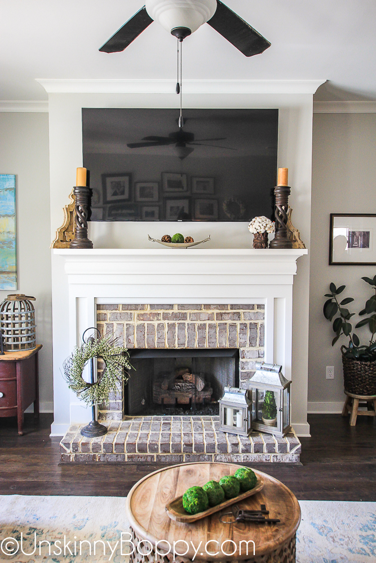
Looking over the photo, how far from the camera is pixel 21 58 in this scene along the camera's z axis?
2.61 m

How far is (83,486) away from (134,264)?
1.48m

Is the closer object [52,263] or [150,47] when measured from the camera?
[150,47]

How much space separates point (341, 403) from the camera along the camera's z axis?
362cm

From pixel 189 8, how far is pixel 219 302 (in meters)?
1.90

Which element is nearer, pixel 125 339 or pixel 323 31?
pixel 323 31

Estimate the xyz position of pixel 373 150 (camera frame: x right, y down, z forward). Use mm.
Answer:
(1602, -1132, 3463)

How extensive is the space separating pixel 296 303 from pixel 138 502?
196 cm

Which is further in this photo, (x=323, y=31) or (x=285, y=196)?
(x=285, y=196)

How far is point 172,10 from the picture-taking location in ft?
5.24

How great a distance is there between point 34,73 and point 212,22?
1.71 m

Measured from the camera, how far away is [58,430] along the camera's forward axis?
3.16 metres

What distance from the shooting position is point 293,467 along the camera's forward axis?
269 cm

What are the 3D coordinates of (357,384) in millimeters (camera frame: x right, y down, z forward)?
(1396, 854, 3309)

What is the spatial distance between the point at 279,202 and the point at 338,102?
1226mm

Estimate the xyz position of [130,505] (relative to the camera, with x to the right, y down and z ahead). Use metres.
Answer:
(-0.23, 0.89, 1.60)

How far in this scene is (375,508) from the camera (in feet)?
7.35

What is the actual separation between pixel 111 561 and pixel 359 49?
3.12 metres

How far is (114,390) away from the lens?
2936 millimetres

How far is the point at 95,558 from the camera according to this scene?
185 cm

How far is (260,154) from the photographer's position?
117 inches
